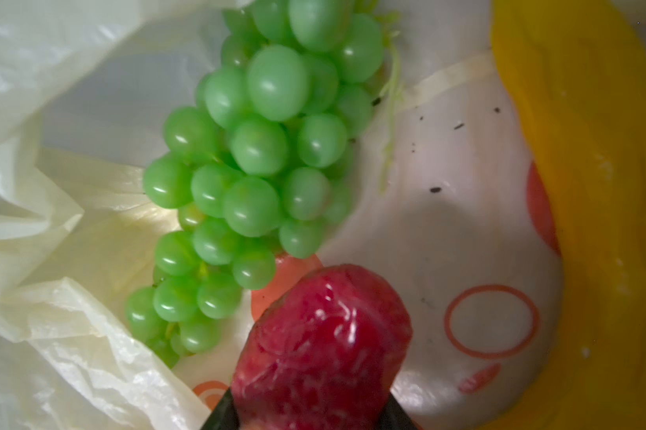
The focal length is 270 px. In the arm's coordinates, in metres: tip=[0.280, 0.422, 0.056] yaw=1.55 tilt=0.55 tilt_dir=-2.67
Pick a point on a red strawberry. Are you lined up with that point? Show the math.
Red strawberry: pixel (324, 354)
Where the gripper would land: (300, 397)
Offset right in the picture ≈ 0.014 m
Offset up in the picture ≈ 0.023 m
Picture right, in the arm's axes = (cos(yaw), sin(yaw)) = (cos(1.55), sin(1.55)) = (0.021, 1.000)
Picture up, in the arm's axes = (-sin(yaw), cos(yaw)) = (-1.000, 0.021)
Move = offset right · picture right + offset up · picture up = 0.014 · (0.021, 1.000) + 0.023 · (-1.000, 0.021) = (-0.023, 0.014) m
New position = tip + move = (0.280, 0.422) + (-0.023, 0.014) = (0.257, 0.436) m
Length of the move = √((-0.023)² + 0.014²) = 0.027 m
Lined up (within 0.02 m)? 0.027 ≥ 0.02, so no
